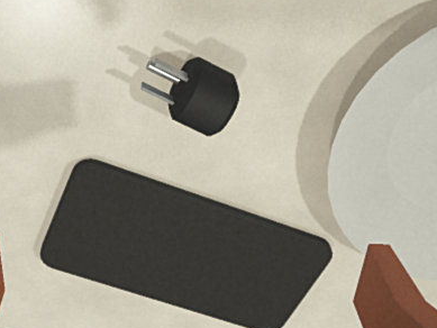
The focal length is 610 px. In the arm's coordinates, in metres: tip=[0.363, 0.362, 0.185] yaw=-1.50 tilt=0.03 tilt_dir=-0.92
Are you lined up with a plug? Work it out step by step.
Plug: pixel (197, 94)
Where the gripper would land: (164, 76)
Error right in the image ≈ 0.012 m
Error up in the image ≈ 0.006 m, ignoring height (the point only appears below the landing spot because of the viewpoint)
Image right, in the arm's axes = (cos(yaw), sin(yaw)) = (cos(-1.50), sin(-1.50)) = (0.071, -0.997)
Image up, in the arm's axes = (-sin(yaw), cos(yaw)) = (0.997, 0.071)
Move = error right · image right + error up · image up = 0.012 · (0.071, -0.997) + 0.006 · (0.997, 0.071) = (0.007, -0.012) m
Goal = tip + move = (0.363, 0.362) + (0.007, -0.012) = (0.370, 0.350) m
Length of the move = √(0.007² + (-0.012)²) = 0.014 m
Lined up (within 0.02 m)? 0.014 < 0.02, so yes
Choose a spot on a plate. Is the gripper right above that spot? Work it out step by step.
Plate: pixel (427, 154)
Where the gripper would land: (164, 76)
Error right in the image ≈ 0.135 m
Error up in the image ≈ -0.039 m
Image right, in the arm's axes = (cos(yaw), sin(yaw)) = (cos(-1.50), sin(-1.50)) = (0.071, -0.997)
Image up, in the arm's axes = (-sin(yaw), cos(yaw)) = (0.997, 0.071)
Move = error right · image right + error up · image up = 0.135 · (0.071, -0.997) + (-0.039) · (0.997, 0.071) = (-0.029, -0.137) m
Goal = tip + move = (0.363, 0.362) + (-0.029, -0.137) = (0.334, 0.225) m
Length of the move = √((-0.029)² + (-0.137)²) = 0.140 m
Lined up (within 0.02 m)? 0.140 ≥ 0.02, so no
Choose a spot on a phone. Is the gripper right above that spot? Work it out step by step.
Phone: pixel (181, 247)
Where the gripper would land: (164, 76)
Error right in the image ≈ 0.012 m
Error up in the image ≈ -0.098 m
Image right, in the arm's axes = (cos(yaw), sin(yaw)) = (cos(-1.50), sin(-1.50)) = (0.071, -0.997)
Image up, in the arm's axes = (-sin(yaw), cos(yaw)) = (0.997, 0.071)
Move = error right · image right + error up · image up = 0.012 · (0.071, -0.997) + (-0.098) · (0.997, 0.071) = (-0.097, -0.019) m
Goal = tip + move = (0.363, 0.362) + (-0.097, -0.019) = (0.266, 0.343) m
Length of the move = √((-0.097)² + (-0.019)²) = 0.099 m
Lined up (within 0.02 m)? 0.099 ≥ 0.02, so no
